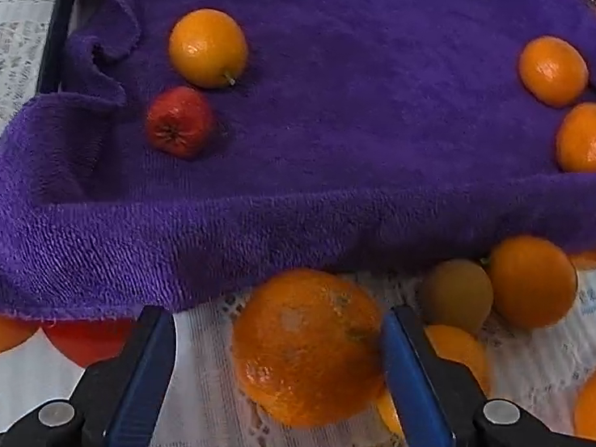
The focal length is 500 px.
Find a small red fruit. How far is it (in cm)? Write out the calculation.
Location: (179, 121)
Edge pixels: (148, 108), (213, 134)
Size in pixels = √((213 - 148)² + (134 - 108)²) = 70 px
True size ≈ 2.5 cm
Distance from the camera = focal length × true size / size in pixels = 500 × 2.5 / 70 = 17.9 cm
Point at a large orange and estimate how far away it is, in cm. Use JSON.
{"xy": [306, 346], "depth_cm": 11.2}
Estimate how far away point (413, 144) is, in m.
0.209
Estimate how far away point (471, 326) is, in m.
0.148
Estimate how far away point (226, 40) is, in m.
0.192
